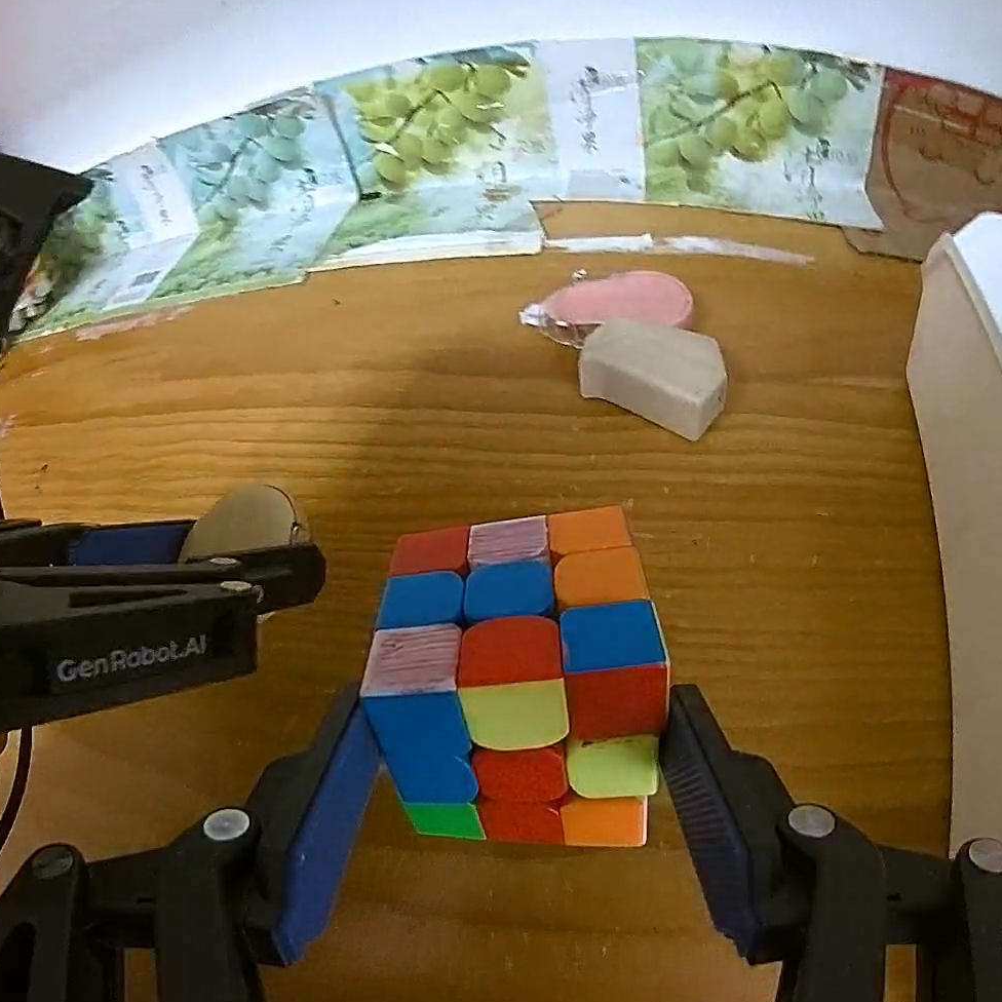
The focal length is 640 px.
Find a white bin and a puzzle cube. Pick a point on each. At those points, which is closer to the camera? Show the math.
White bin: pixel (994, 467), depth ≈ 15.5 cm
Puzzle cube: pixel (516, 678), depth ≈ 10.3 cm
Comparison: 10.3 < 15.5
Closer to the camera: puzzle cube
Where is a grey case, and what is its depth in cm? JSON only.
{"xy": [650, 375], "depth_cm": 24.1}
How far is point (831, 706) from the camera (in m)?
0.186
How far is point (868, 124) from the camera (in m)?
0.296
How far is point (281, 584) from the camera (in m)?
0.170
